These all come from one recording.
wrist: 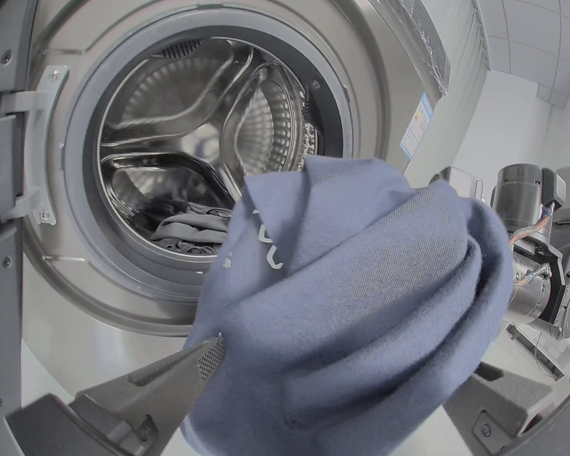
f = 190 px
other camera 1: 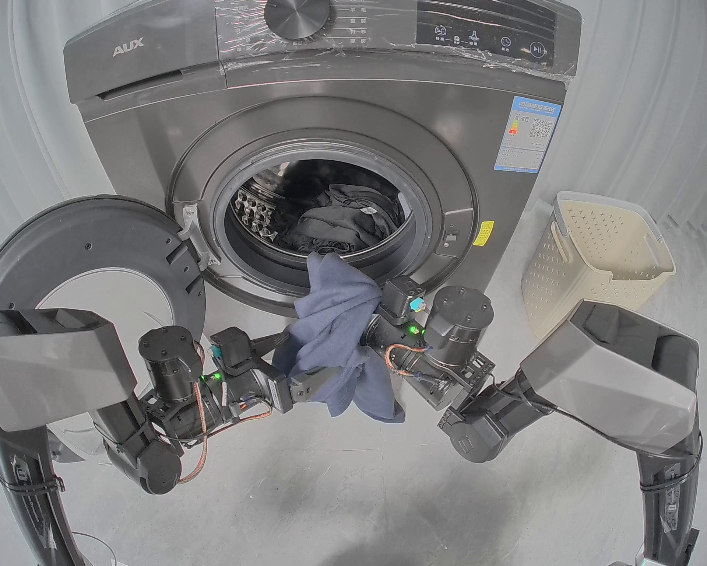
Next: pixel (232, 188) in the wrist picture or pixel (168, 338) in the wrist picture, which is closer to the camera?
Pixel (168, 338) in the wrist picture.
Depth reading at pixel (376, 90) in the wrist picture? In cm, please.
20.6 centimetres.
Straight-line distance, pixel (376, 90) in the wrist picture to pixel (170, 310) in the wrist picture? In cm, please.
39.3 centimetres.
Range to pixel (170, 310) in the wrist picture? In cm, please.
22.3 centimetres.
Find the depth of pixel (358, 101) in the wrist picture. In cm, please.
20.9 centimetres.
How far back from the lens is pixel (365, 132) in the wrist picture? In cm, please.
24.0 centimetres.
